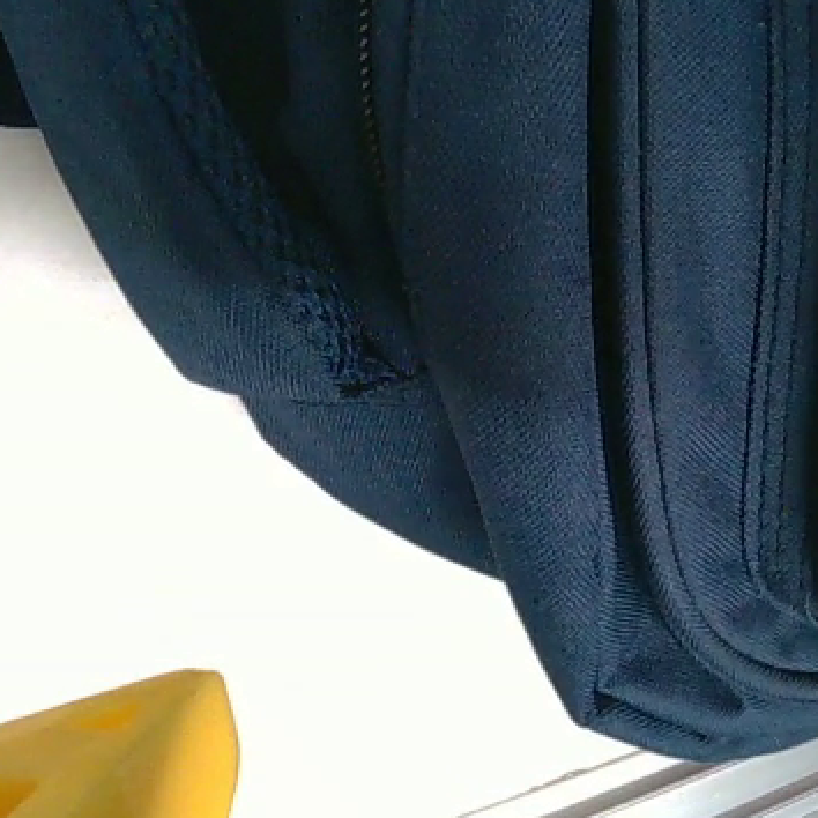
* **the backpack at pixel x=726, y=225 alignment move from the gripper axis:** right by 28 mm / up by 31 mm
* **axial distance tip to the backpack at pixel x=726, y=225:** 65 mm
